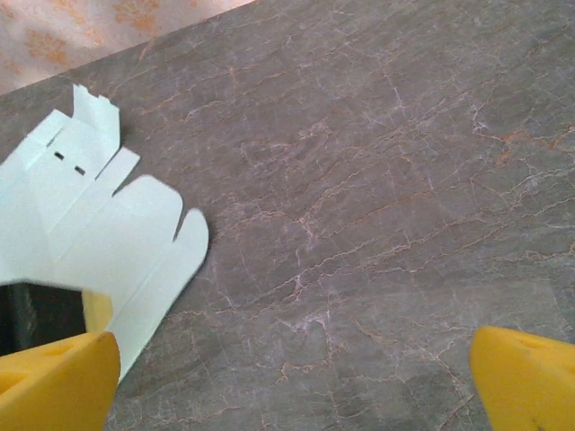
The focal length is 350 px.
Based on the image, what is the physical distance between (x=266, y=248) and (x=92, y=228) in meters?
0.19

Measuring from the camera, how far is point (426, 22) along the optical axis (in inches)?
12.09

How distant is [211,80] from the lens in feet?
1.22

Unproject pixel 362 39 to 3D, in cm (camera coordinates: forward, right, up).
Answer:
(32.5, 6.6, 16.1)

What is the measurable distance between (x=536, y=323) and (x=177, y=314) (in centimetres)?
23.2

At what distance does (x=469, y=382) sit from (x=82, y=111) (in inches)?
17.92

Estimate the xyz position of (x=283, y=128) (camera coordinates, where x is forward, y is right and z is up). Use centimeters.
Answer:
(30.9, -0.7, 7.4)

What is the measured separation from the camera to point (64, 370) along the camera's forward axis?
2.88 inches

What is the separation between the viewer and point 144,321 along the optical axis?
0.889 ft

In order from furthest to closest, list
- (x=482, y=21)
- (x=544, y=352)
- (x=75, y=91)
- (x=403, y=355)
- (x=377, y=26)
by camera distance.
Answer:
(x=75, y=91), (x=377, y=26), (x=482, y=21), (x=403, y=355), (x=544, y=352)

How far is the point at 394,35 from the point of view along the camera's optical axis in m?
0.31

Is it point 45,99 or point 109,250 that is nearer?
point 109,250

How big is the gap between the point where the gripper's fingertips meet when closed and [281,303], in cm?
15.0

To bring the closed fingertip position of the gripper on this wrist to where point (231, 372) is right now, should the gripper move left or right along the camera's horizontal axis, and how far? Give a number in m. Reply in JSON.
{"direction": "left", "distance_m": 0.040}

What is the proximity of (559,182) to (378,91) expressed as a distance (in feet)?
0.48

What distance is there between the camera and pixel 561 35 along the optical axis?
258 mm

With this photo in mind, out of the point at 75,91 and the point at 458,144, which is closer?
the point at 458,144

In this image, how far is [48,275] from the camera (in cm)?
32.7

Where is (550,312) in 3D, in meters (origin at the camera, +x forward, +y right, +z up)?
(0.189, 0.141, -0.054)

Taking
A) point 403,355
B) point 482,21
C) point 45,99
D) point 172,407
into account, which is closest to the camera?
point 403,355

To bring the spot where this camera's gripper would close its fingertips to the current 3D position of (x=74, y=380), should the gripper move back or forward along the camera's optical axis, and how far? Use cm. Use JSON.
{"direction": "back", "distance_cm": 1.7}

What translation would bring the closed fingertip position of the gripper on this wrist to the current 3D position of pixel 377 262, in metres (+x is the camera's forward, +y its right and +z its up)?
(0.138, 0.057, 0.002)

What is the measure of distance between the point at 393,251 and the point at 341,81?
165mm

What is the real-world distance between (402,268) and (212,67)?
11.57 inches

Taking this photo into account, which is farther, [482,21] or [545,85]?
[482,21]

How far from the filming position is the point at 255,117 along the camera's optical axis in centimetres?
32.7

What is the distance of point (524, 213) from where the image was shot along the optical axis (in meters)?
0.21
